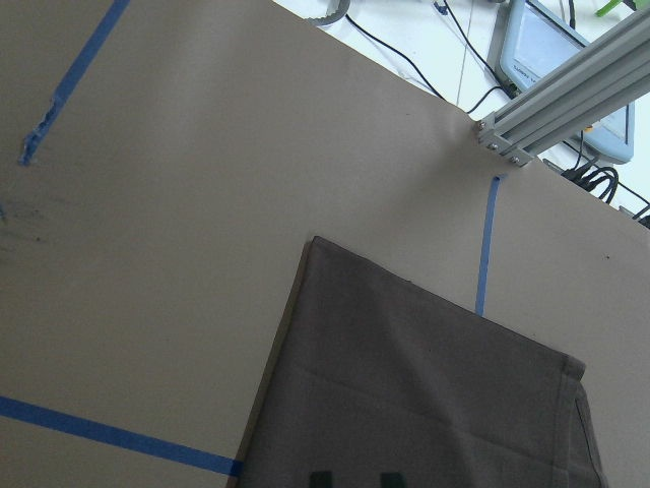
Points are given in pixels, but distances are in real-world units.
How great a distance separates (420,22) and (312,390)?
587 mm

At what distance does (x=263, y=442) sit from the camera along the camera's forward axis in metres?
0.331

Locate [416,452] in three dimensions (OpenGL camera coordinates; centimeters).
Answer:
(7.4, -16.6, -38.1)

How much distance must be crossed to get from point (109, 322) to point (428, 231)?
0.289 meters

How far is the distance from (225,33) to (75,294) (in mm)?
260

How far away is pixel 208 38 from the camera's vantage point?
16.24 inches

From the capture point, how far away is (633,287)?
573 millimetres

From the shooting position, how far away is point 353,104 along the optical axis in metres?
0.464

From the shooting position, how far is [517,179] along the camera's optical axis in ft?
1.757

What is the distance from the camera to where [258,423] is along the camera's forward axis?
0.334m

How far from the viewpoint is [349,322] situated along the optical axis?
38.9 cm

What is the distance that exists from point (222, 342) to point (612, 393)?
42.2 centimetres

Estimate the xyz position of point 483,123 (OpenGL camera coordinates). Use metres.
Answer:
(0.173, 0.134, -0.515)

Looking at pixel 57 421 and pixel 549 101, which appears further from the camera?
pixel 549 101

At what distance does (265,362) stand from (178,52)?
26.4 centimetres

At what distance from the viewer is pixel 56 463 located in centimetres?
27.8

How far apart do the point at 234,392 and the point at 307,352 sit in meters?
0.063

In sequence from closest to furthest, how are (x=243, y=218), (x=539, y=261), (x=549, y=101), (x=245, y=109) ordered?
(x=243, y=218), (x=245, y=109), (x=549, y=101), (x=539, y=261)

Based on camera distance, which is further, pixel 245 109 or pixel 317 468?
pixel 245 109

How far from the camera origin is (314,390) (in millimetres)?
358

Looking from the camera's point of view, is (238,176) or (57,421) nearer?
(57,421)

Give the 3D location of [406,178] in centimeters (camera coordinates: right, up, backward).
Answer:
(8.0, 6.7, -46.5)

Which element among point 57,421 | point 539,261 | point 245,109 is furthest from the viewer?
point 539,261
